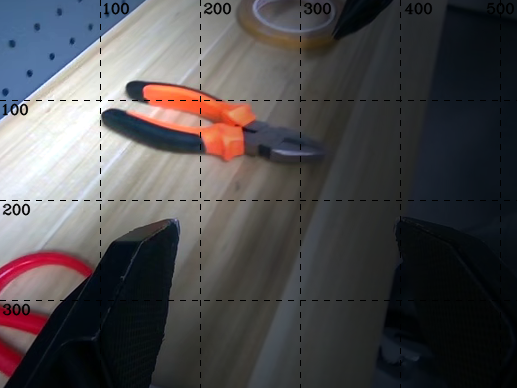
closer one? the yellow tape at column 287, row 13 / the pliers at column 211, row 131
The pliers is closer to the camera.
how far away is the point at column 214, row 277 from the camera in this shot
Maybe 195 millimetres.
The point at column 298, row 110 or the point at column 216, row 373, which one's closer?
The point at column 216, row 373 is closest.
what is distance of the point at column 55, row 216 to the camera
I'd say 215 millimetres.
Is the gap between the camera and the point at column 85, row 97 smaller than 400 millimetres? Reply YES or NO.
YES
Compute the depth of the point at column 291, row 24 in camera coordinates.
The point at column 291, row 24 sits about 342 millimetres away.
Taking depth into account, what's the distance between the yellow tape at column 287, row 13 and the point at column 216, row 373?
About 330 millimetres, straight-line.
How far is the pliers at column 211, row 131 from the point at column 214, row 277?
Close to 95 millimetres.
